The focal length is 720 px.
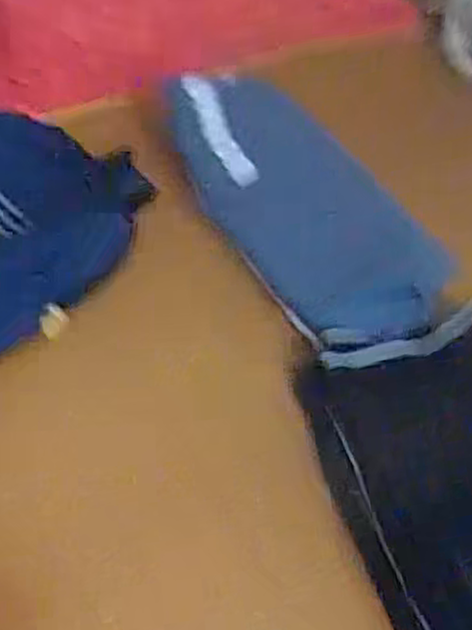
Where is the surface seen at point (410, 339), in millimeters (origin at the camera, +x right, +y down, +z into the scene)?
(187, 27, 763)

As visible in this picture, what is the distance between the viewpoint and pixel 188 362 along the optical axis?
2.734ft

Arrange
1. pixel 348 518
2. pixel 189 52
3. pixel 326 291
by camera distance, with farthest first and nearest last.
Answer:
1. pixel 189 52
2. pixel 326 291
3. pixel 348 518

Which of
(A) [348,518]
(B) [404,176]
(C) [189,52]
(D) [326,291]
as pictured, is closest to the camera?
(A) [348,518]

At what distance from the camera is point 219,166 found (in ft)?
2.875

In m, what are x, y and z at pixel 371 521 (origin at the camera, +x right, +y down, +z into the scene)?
(0.140, 0.213, 0.729)

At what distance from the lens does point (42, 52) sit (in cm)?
97.5

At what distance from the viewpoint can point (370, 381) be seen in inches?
30.36

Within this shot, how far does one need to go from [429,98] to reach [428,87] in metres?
0.018

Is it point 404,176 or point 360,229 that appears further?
point 404,176

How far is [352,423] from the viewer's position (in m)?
0.769

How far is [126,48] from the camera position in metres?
0.929

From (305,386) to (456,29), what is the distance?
59.5cm

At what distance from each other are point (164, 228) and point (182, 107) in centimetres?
14.6

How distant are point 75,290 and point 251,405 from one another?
0.228 m

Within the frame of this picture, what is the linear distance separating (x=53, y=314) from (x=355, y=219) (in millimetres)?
356

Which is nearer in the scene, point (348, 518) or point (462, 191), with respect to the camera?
point (348, 518)

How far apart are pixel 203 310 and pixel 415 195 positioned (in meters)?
0.516

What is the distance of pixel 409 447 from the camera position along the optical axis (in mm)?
747

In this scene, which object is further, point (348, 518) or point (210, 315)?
point (210, 315)

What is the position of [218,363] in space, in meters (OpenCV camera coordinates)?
(-0.020, 0.057, 0.827)

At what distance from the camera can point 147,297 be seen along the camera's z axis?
872 millimetres

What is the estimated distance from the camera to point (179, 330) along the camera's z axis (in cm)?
84.9
